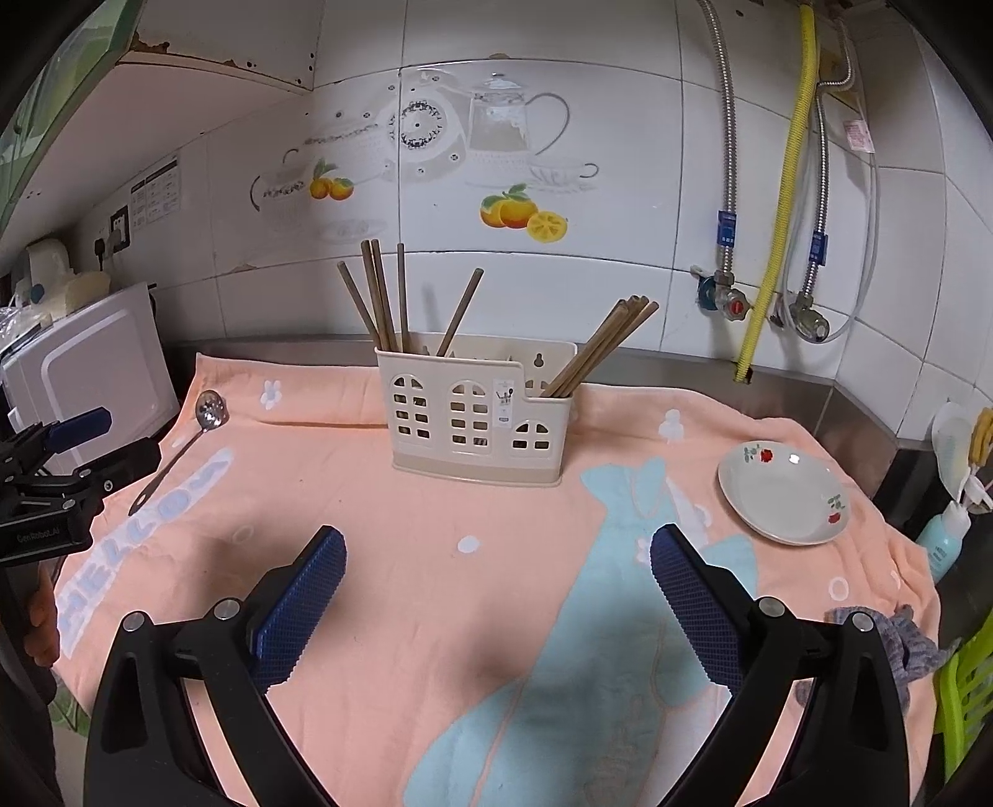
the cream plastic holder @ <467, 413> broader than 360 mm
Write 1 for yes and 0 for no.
0
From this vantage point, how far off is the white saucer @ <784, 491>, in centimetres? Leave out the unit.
36.8
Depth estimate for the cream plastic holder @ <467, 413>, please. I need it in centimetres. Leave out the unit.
36.9
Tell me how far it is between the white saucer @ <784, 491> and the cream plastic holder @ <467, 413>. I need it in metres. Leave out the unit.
0.396
